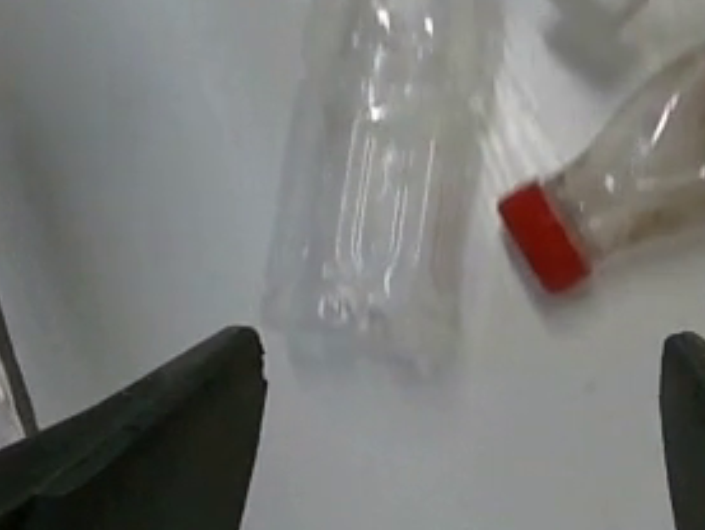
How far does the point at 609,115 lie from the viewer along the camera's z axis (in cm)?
37.4

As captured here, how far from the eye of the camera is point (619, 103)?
0.374m

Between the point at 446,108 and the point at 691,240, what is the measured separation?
0.107 m

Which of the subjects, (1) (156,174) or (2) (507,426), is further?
(1) (156,174)

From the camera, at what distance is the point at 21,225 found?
0.412 meters

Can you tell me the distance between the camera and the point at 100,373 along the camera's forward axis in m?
0.398

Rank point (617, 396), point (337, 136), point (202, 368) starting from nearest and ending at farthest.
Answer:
point (202, 368) < point (617, 396) < point (337, 136)

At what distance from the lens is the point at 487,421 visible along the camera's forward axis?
368mm

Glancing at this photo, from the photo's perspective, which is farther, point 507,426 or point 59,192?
point 59,192

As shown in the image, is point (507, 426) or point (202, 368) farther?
point (507, 426)

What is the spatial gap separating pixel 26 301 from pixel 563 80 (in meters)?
0.225

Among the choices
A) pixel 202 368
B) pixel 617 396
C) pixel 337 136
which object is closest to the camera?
pixel 202 368

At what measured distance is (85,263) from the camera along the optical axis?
0.405 m

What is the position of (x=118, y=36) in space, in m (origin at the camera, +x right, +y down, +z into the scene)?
(-0.093, -0.092, 0.415)

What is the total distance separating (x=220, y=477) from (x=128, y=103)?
0.986 ft

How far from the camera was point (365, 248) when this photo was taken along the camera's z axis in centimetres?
38.5

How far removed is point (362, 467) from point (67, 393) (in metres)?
0.117

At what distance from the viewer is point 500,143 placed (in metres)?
0.381

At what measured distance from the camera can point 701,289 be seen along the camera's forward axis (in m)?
0.360

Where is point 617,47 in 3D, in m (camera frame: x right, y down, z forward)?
(0.103, -0.085, 0.377)

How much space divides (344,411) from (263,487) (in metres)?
0.041

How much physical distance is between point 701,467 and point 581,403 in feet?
0.821

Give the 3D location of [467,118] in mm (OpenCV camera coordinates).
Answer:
(45, -57, 384)
